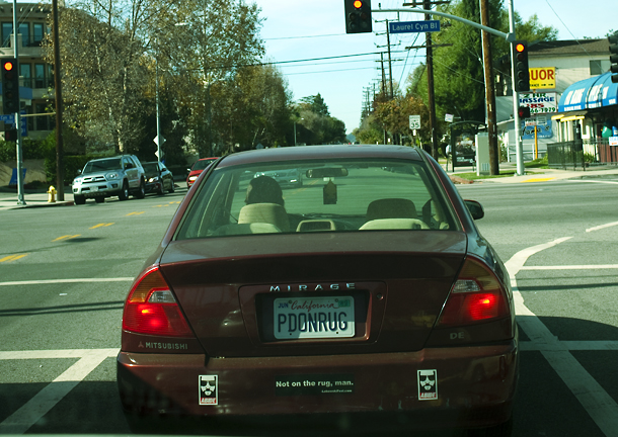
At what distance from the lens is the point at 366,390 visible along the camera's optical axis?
10.1 ft

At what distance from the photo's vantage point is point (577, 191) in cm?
2030

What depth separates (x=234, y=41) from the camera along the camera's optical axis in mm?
59844

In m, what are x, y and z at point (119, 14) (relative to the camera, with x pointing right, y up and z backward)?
(-11.47, 12.33, -45.16)

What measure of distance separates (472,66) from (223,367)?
71.9 metres

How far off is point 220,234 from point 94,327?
10.5ft

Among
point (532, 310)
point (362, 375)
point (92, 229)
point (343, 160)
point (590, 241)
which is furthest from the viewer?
point (92, 229)

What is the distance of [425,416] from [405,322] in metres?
0.39

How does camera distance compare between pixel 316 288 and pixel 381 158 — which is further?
pixel 381 158

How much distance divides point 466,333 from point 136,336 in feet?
4.72

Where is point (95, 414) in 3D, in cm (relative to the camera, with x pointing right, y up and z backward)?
(-123, -113, -432)

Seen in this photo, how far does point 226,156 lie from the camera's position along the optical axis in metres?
4.80

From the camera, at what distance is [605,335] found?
232 inches

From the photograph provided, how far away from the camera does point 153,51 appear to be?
4722 centimetres

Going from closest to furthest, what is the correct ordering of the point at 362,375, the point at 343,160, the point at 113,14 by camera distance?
the point at 362,375 < the point at 343,160 < the point at 113,14

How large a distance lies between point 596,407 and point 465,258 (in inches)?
64.7

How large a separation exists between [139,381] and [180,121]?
211 feet

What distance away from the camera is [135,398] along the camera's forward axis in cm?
321

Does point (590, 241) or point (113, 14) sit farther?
point (113, 14)

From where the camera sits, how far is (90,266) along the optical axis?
10.6m

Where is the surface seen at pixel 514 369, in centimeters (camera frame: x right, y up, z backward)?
(87, -64, -318)

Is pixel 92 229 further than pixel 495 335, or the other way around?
pixel 92 229

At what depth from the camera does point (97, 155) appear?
50.5 meters
